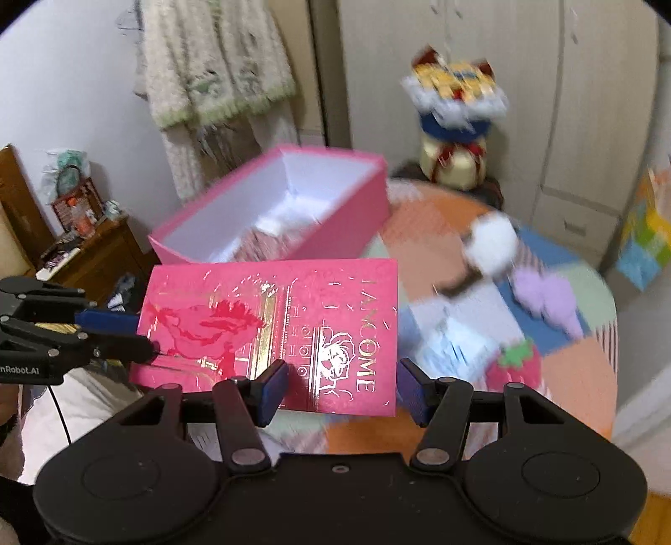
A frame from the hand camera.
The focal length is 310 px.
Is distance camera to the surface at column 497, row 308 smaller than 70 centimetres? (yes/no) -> yes
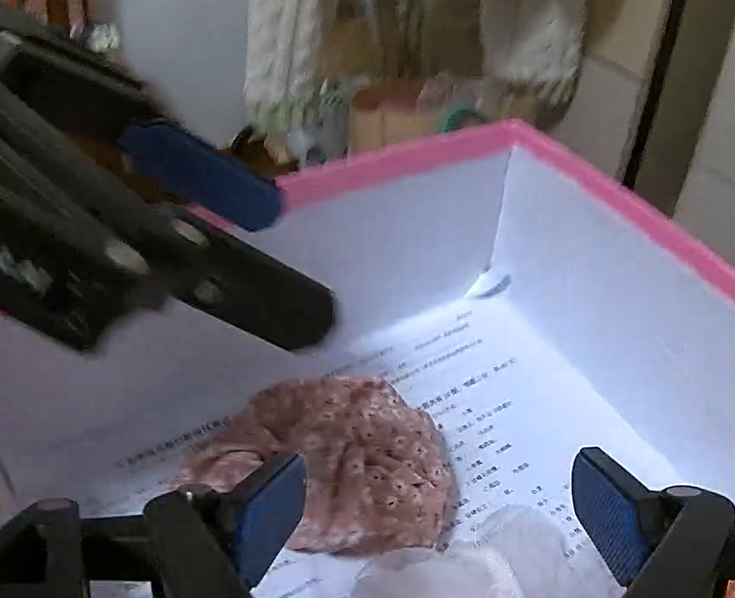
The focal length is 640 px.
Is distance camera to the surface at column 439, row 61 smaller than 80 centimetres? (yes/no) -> no
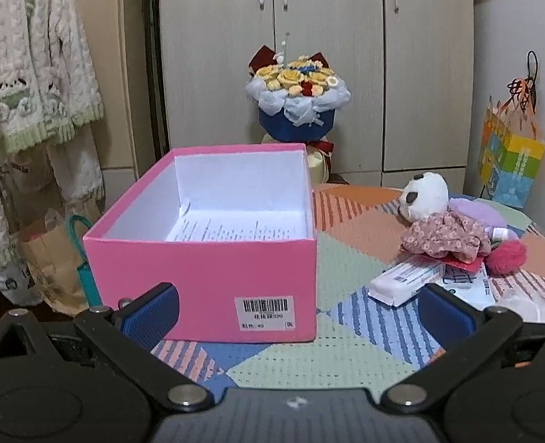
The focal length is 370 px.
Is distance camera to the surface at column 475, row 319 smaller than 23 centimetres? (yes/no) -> yes
